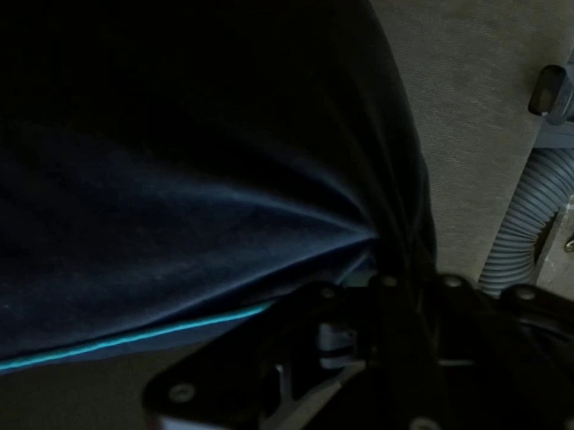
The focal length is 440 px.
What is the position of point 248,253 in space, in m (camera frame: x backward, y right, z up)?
(-0.143, -0.012, -0.012)

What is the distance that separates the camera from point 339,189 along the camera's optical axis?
13.2 centimetres

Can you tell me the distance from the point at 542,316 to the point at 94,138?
0.14 meters

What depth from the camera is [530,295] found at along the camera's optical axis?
11.4cm

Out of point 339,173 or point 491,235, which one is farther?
point 491,235

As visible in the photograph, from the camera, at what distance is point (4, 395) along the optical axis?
317mm

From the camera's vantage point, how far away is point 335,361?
12.3 cm

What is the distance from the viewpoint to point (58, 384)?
13.10 inches

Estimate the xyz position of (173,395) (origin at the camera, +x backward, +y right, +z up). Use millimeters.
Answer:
(-85, -22, -34)

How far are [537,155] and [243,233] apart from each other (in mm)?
872

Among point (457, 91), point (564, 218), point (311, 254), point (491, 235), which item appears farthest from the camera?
point (564, 218)

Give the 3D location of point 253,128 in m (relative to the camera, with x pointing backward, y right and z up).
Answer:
(-0.132, -0.010, 0.026)

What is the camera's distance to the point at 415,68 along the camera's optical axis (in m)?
0.47

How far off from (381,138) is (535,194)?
844mm

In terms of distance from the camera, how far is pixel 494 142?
499mm

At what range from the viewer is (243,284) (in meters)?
0.14

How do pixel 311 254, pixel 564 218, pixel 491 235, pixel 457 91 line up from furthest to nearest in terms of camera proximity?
pixel 564 218 > pixel 491 235 > pixel 457 91 > pixel 311 254

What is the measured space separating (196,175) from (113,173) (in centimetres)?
2.8

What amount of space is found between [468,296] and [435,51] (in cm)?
41.2

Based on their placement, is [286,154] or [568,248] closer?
[286,154]

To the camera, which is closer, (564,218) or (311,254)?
(311,254)

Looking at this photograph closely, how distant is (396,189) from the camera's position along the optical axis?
0.436 ft
